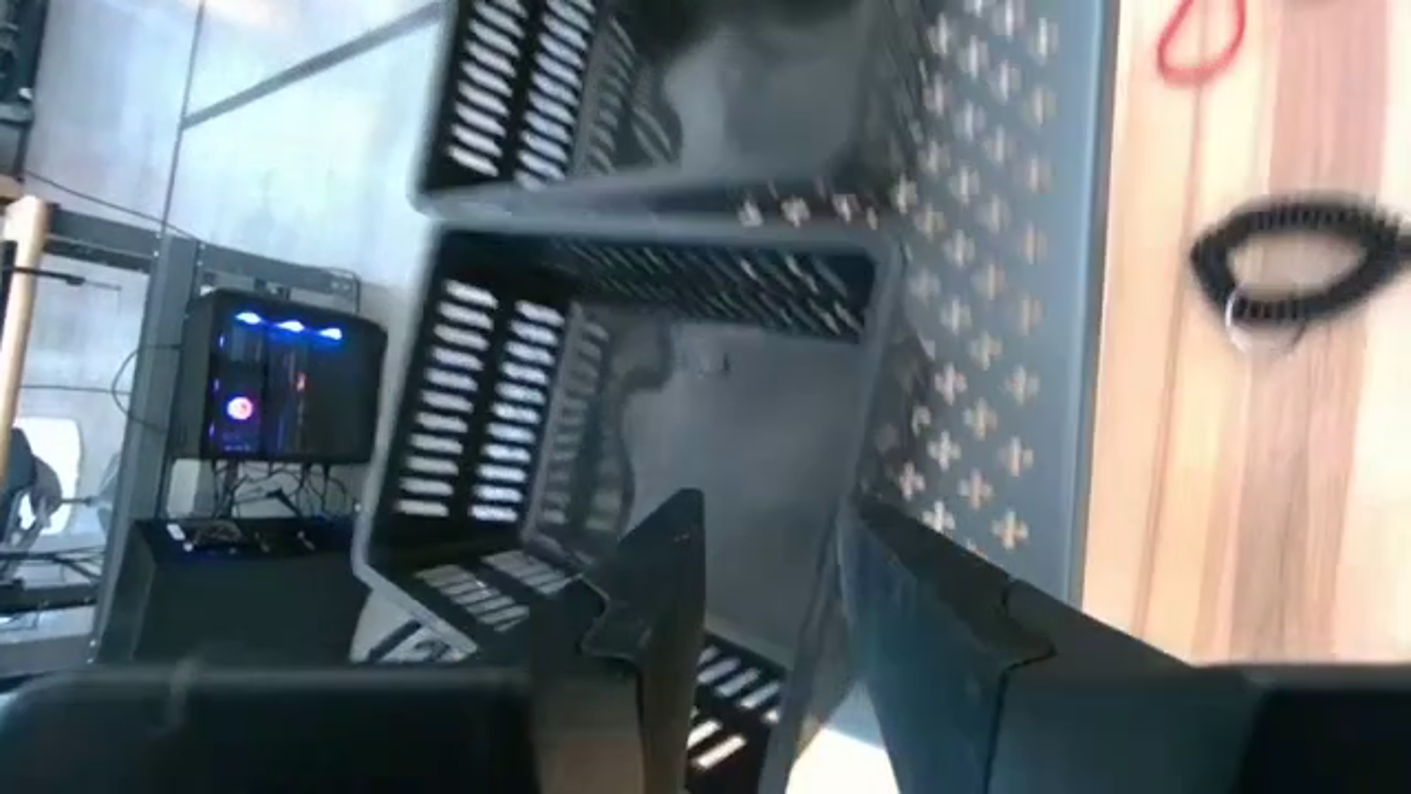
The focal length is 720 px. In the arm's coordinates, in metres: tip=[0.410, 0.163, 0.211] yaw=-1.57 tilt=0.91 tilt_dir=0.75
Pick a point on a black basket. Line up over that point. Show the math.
Black basket: pixel (677, 106)
Spot straight below the gripper: (1115, 571)
Error right in the image ≈ -0.071 m
Error up in the image ≈ 0.142 m
Image right, in the arm's axes = (cos(yaw), sin(yaw)) = (cos(-1.57), sin(-1.57)) = (0.001, -1.000)
Image up, in the arm's axes = (-sin(yaw), cos(yaw)) = (1.000, 0.001)
Move = error right × image right + error up × image up = -0.071 × (0.001, -1.000) + 0.142 × (1.000, 0.001) = (0.142, 0.071) m
Goal = tip + move = (0.410, 0.163) + (0.142, 0.071) = (0.552, 0.234) m
Length of the move = √(0.142² + 0.071²) = 0.159 m
Already lined up (within 0.02 m)? 0.159 ≥ 0.02, so no
